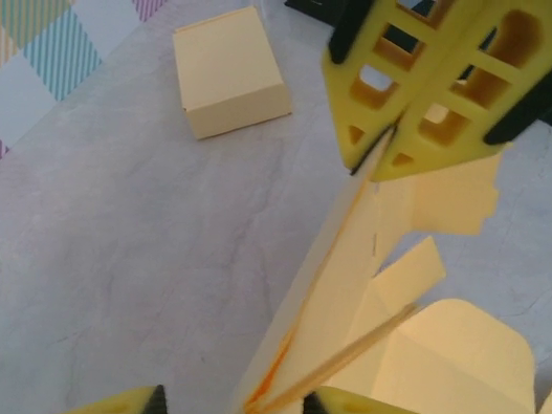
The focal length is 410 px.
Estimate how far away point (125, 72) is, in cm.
53.8
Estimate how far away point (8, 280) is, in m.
0.40
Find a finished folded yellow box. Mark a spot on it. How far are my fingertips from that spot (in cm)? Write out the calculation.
Where the fingertips would meet: pixel (234, 408), depth ~ 9.3 cm
Finished folded yellow box: pixel (228, 71), depth ~ 42.3 cm
Ahead = object depth - fingertip depth = 42.3 - 9.3 = 33.0 cm
Right of the fingertips ~ -0.3 cm
Down from the fingertips ~ -22.2 cm
Straight-line distance = sqrt(ahead**2 + right**2 + down**2) = sqrt(33.0**2 + (-0.3)**2 + (-22.2)**2) = 39.8 cm
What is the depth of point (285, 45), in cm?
49.3
